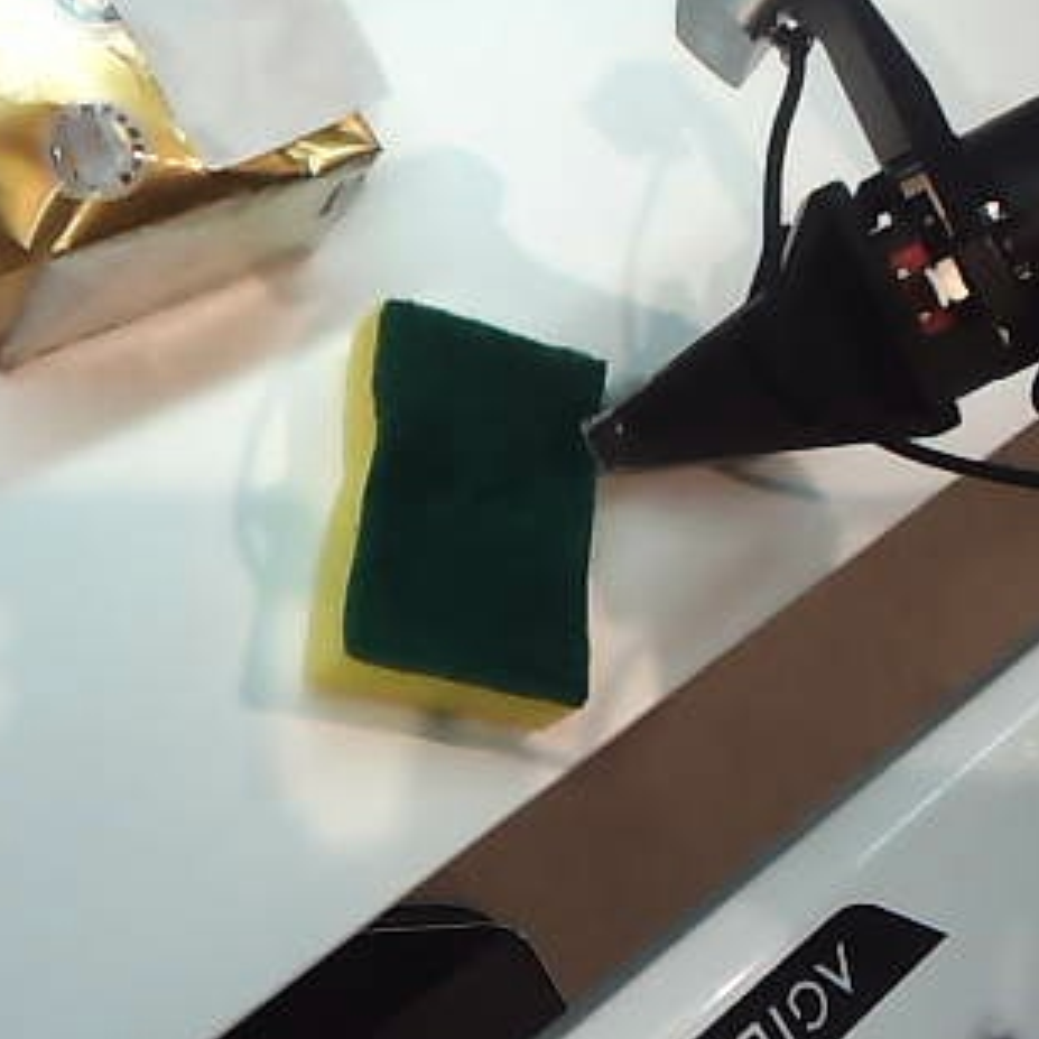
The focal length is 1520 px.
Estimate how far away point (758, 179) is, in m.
0.53
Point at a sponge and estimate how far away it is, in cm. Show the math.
Position in the image: (469, 512)
Edge pixels: (440, 711), (497, 329)
Size in the image = √((497 - 440)² + (711 - 329)²) = 386 px
True size ≈ 10.6 cm
Distance from the camera = focal length × true size / size in the image = 1520 × 10.6 / 386 = 41.7 cm
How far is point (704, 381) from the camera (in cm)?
36.7
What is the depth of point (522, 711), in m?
0.40
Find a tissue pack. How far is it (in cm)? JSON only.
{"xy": [42, 79], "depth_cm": 34.9}
